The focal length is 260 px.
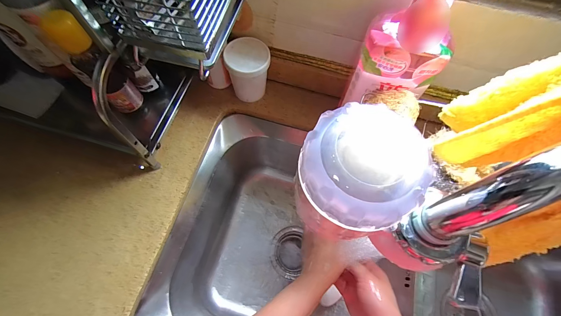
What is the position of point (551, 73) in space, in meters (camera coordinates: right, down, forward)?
(0.168, -0.052, 0.159)

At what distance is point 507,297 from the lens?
0.538 m

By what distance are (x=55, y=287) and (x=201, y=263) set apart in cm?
22.3

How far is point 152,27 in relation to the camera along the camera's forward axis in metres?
0.233

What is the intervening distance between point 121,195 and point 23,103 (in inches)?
7.28

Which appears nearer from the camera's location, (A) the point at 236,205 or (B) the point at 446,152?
(B) the point at 446,152

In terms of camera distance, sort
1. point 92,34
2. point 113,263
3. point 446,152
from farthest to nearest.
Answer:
point 113,263 > point 92,34 > point 446,152

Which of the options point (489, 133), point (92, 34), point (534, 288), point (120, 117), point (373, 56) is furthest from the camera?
point (534, 288)

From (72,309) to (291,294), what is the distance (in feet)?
0.922

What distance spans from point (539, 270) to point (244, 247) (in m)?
0.584

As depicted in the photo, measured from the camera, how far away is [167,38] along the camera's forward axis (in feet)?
0.819

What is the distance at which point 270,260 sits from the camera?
55.4cm

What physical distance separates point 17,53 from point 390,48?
502mm

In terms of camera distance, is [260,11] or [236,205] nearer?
[260,11]

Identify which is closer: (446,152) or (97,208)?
(446,152)

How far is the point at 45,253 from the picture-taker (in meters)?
0.352

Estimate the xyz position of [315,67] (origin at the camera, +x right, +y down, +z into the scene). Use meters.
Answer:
(0.059, -0.152, 0.433)

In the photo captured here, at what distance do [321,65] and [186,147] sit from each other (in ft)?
0.861

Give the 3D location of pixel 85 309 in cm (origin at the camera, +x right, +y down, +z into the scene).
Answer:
(-24.9, 19.3, 32.9)

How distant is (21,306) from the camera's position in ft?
1.081

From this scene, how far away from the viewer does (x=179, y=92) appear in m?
0.415

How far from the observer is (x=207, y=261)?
0.512 metres

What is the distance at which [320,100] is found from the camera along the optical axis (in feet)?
1.662
